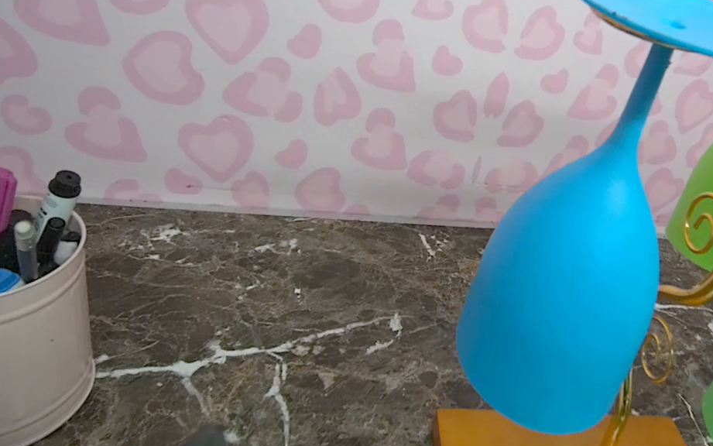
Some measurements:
**Question:** What's nearer the camera in this picture, the spot at pixel (459, 63) or the spot at pixel (371, 443)? Answer in a sentence.
**Answer:** Of the spot at pixel (459, 63) and the spot at pixel (371, 443), nearest the camera position is the spot at pixel (371, 443).

**Question:** Measure the spot at pixel (247, 171) to the spot at pixel (148, 168), straight line. Answer in a sentence.
**Answer:** Between the spot at pixel (247, 171) and the spot at pixel (148, 168), the distance is 9.7 cm.

**Question:** Report the depth value at the spot at pixel (13, 15). Answer in a sentence.
**Answer:** The scene depth at the spot at pixel (13, 15) is 52.8 cm.

**Question:** Report the depth value at the spot at pixel (148, 168). Answer in a sentence.
**Answer:** From where the picture was taken, the spot at pixel (148, 168) is about 61.9 cm away.

